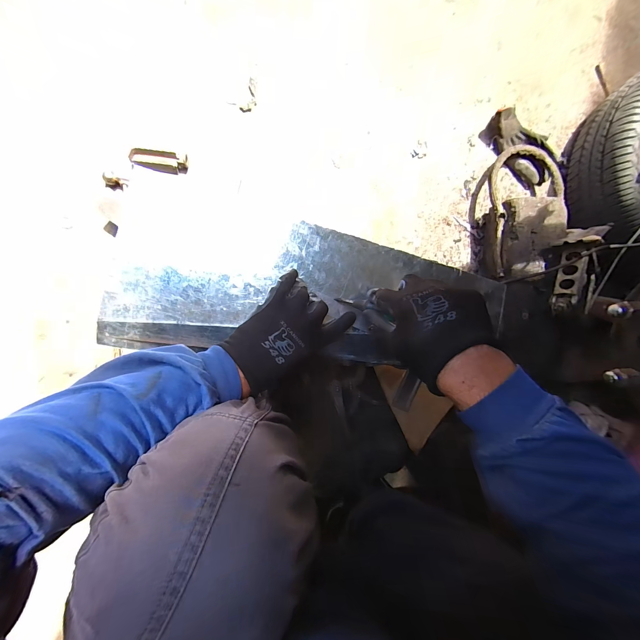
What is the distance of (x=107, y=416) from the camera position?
22.5cm

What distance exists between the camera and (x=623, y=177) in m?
0.584

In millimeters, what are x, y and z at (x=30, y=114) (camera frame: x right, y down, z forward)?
(-553, -392, 534)

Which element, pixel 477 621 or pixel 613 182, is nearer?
pixel 477 621

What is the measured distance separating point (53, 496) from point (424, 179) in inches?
31.13

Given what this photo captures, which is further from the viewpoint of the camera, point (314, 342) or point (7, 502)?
point (314, 342)

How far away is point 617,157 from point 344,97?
1.947 feet

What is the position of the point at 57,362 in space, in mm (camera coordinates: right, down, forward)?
(-544, 87, 581)

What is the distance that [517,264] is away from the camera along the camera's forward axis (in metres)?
0.611

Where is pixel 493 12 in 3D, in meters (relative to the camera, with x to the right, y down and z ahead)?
(0.401, -0.707, 0.644)

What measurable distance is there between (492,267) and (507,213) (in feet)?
0.392

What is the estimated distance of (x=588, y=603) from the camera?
20.2 centimetres

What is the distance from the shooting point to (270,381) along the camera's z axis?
1.110 ft

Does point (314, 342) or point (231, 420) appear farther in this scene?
point (314, 342)

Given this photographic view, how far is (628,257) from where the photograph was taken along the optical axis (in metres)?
0.608

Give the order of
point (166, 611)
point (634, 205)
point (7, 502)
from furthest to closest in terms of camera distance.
point (634, 205) > point (7, 502) > point (166, 611)

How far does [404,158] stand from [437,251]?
231 mm

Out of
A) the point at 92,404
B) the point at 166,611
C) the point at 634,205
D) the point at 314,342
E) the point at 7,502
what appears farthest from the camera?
the point at 634,205

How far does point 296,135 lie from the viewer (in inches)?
24.91

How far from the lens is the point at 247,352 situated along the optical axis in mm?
326

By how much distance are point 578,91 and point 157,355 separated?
108.9 cm

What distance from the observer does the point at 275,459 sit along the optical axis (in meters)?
0.196

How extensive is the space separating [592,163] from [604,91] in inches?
9.55
